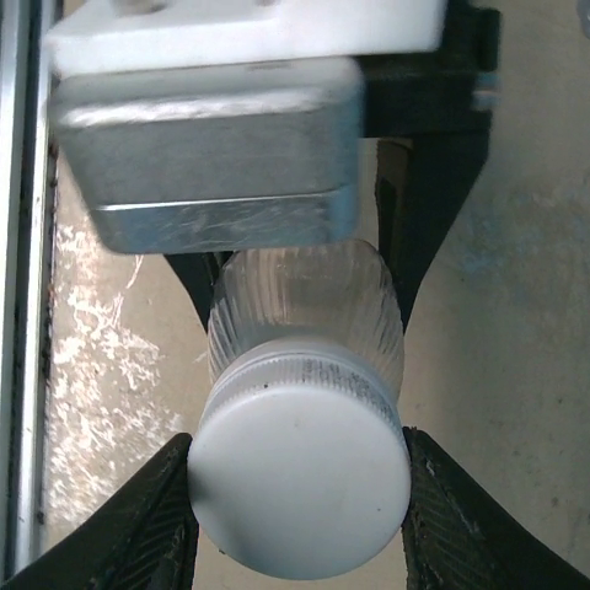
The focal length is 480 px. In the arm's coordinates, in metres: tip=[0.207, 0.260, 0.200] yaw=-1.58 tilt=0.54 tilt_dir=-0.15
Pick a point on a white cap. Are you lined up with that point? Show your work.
White cap: pixel (299, 461)
Where the gripper would land: (300, 456)
Offset right in the image ≈ -0.001 m
Offset up in the image ≈ 0.004 m
Image right, in the arm's axes = (cos(yaw), sin(yaw)) = (cos(-1.58), sin(-1.58)) = (-0.009, -1.000)
Image up, in the arm's axes = (-sin(yaw), cos(yaw)) = (1.000, -0.009)
Move = offset right · image right + offset up · image up = -0.001 · (-0.009, -1.000) + 0.004 · (1.000, -0.009) = (0.004, 0.001) m
Goal = tip + move = (0.207, 0.260) + (0.004, 0.001) = (0.211, 0.261) m
Distance to move = √(0.004² + 0.001²) = 0.004 m
Lined up (within 0.02 m)? 0.004 < 0.02, so yes
